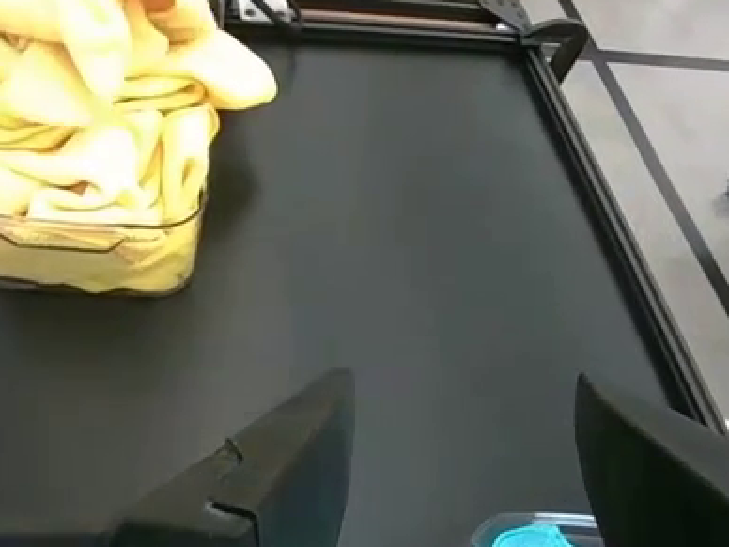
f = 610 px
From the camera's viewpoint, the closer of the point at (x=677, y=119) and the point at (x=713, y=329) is the point at (x=713, y=329).
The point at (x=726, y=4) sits 2.78 m from the camera.
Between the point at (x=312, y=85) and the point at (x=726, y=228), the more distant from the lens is the point at (x=726, y=228).
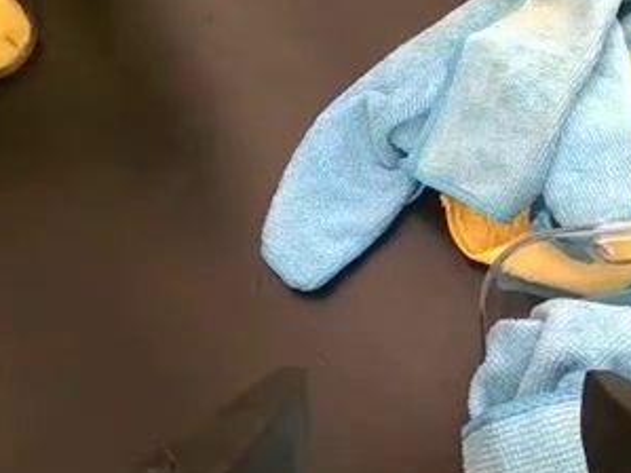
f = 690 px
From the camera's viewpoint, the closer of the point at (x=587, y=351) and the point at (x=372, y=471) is the point at (x=587, y=351).
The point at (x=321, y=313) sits 0.36 m from the camera.
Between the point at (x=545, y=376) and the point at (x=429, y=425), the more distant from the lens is the point at (x=429, y=425).
